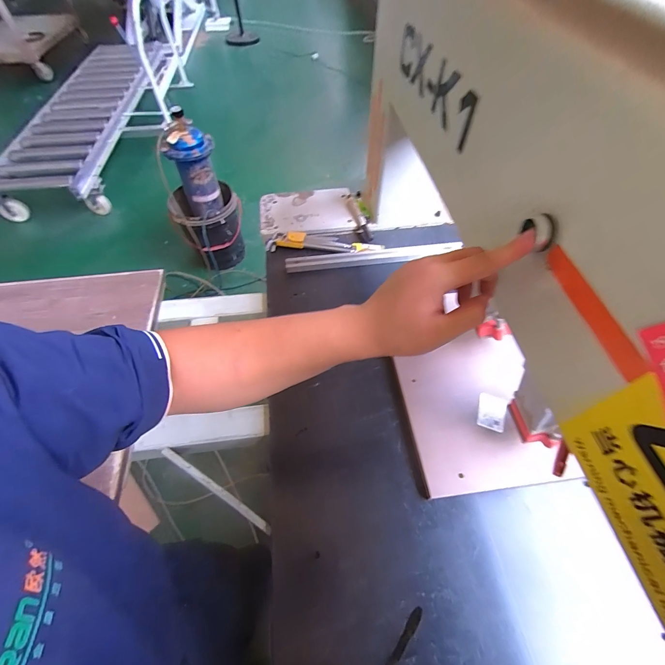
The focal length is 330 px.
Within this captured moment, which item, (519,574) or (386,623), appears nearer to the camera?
(386,623)

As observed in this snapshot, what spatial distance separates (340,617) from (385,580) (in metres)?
0.076

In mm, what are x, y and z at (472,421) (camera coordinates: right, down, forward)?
(237, 151, 558)

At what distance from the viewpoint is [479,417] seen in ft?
1.831

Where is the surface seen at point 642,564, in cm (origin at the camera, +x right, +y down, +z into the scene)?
(19.7, 14.7, 20.9)

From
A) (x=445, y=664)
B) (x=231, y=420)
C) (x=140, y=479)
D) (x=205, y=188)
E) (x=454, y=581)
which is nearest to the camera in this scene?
(x=445, y=664)

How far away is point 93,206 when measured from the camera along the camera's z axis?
2.068 metres

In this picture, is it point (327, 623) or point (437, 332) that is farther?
point (327, 623)

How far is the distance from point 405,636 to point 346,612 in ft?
0.563

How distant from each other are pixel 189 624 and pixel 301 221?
0.789 meters

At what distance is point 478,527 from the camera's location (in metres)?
0.487

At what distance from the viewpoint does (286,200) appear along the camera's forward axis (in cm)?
90.2

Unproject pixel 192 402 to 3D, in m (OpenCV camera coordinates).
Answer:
(-0.143, 0.071, 0.336)

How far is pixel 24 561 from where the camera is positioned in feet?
0.614

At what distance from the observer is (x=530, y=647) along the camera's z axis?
42.5cm

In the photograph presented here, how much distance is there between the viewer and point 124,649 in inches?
9.30

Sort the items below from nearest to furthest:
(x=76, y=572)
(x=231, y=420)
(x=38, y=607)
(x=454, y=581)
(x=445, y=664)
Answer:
1. (x=38, y=607)
2. (x=76, y=572)
3. (x=445, y=664)
4. (x=454, y=581)
5. (x=231, y=420)

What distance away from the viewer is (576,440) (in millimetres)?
250

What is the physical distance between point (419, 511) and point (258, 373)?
0.352 m

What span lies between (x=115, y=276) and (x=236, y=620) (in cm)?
70.2

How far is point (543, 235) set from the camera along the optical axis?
253mm

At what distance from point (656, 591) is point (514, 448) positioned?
34.2 cm

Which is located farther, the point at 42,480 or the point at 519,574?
the point at 519,574
